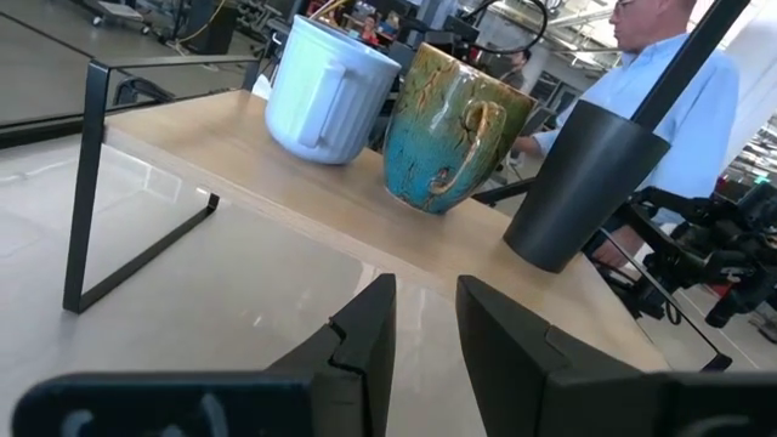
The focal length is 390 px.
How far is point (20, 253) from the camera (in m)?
0.317
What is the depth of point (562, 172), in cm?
31.3
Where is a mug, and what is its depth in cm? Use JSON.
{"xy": [335, 77], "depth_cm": 26.1}
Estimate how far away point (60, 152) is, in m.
0.447
